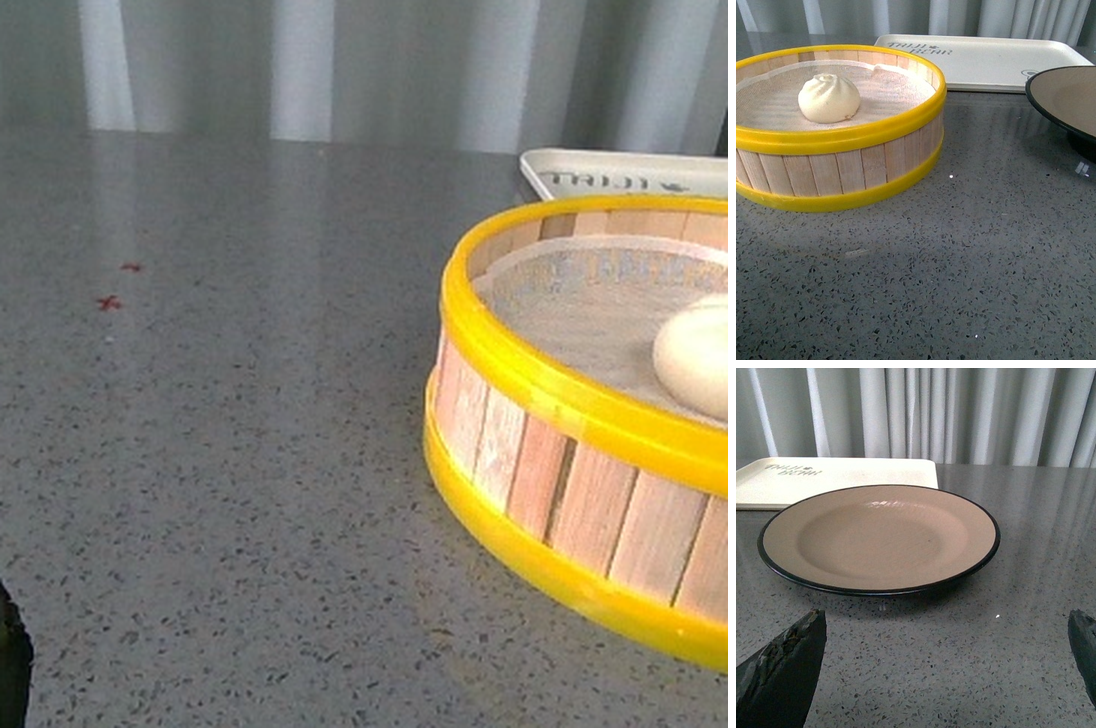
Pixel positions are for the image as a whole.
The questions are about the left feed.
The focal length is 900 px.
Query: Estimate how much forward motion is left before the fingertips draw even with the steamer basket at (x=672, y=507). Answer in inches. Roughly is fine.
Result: roughly 4 inches
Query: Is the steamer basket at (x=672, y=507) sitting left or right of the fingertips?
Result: right
